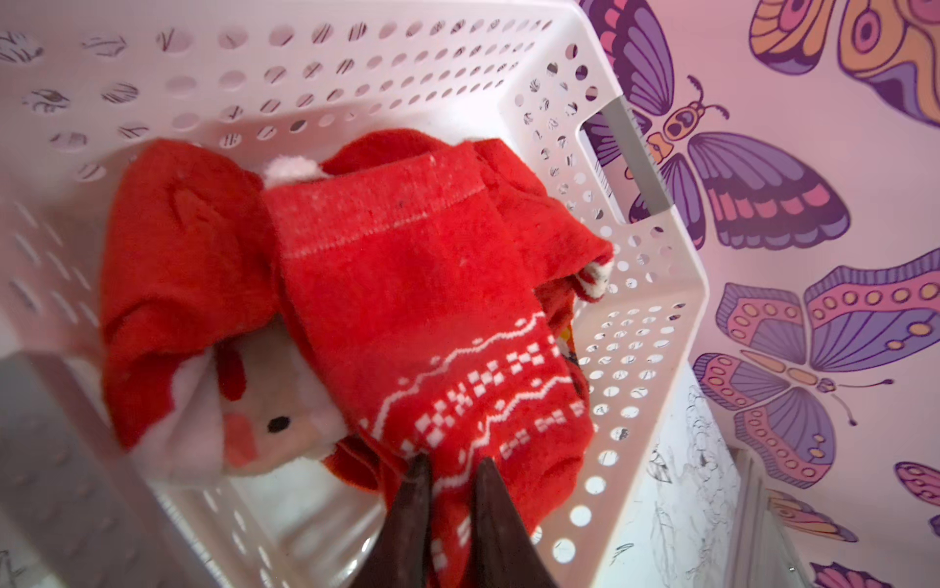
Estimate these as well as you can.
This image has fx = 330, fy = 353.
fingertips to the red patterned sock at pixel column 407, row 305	1.4 cm left, then 4.2 cm up, then 1.9 cm forward.
